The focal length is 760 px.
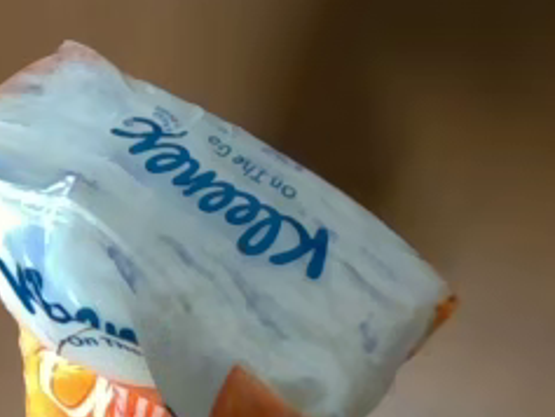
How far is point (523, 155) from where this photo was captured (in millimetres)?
176

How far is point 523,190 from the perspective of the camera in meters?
0.176

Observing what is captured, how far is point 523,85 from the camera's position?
17.6 centimetres

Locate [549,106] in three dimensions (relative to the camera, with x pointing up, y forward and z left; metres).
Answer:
(0.023, 0.175, -0.061)

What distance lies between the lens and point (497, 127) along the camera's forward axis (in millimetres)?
177

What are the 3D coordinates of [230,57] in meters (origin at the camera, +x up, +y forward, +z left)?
(0.037, 0.188, 0.012)

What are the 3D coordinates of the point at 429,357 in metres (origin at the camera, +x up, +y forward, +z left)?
(-0.035, 0.181, -0.036)

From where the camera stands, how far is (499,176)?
6.97 inches

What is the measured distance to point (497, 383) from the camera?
0.178 m

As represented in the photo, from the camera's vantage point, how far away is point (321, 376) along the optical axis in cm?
6.3

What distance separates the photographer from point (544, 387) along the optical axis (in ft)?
0.580

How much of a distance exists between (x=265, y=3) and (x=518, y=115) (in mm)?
65

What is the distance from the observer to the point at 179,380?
0.213 feet

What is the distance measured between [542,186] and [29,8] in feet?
0.446
